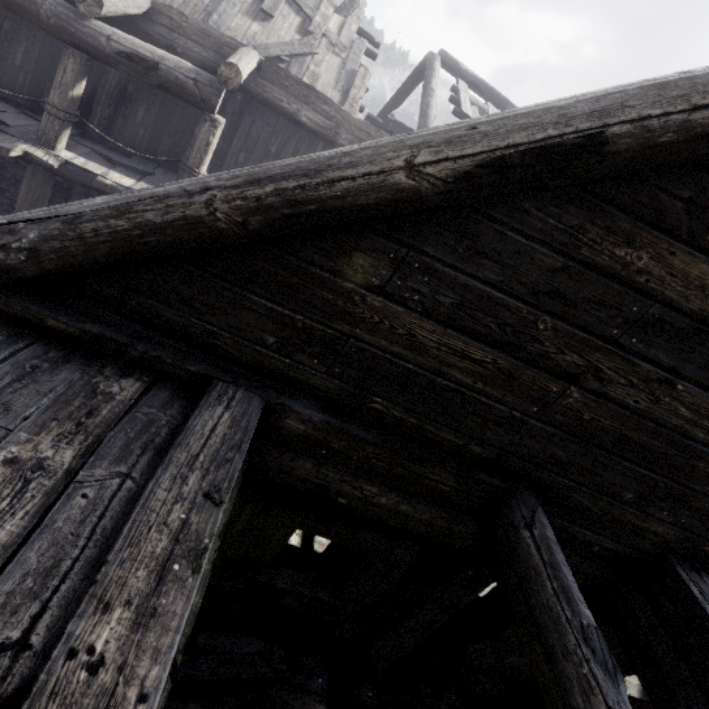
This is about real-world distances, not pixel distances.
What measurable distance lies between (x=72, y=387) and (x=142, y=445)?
2.08 ft

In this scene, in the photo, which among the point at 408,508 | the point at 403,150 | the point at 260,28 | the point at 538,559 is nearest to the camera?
the point at 403,150

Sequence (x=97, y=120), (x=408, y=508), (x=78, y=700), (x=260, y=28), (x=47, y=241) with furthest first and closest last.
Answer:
(x=260, y=28) > (x=97, y=120) > (x=408, y=508) > (x=47, y=241) > (x=78, y=700)

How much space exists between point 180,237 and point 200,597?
1.97m

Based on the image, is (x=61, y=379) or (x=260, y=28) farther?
(x=260, y=28)

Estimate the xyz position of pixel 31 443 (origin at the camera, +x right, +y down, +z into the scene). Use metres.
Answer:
(-1.64, 0.45, 2.05)

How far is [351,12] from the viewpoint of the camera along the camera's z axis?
11.4m

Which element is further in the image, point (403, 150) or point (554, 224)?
point (554, 224)

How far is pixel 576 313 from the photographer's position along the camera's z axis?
2757mm

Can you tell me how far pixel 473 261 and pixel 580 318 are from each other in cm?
81

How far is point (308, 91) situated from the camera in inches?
354

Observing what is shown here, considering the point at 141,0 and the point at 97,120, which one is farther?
the point at 97,120

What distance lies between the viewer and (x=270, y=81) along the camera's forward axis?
871 cm

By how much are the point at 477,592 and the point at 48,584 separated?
3.46 m

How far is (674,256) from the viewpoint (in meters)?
2.58

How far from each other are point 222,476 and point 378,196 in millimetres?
1718

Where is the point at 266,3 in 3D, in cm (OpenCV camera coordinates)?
(-220, -877, 985)

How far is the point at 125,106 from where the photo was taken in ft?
27.7

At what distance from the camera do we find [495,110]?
43.8ft

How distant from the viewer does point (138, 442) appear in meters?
2.29

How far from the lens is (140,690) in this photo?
55.6 inches

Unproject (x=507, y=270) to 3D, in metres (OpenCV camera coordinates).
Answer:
(0.95, -0.53, 2.64)

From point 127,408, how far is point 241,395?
0.70 metres
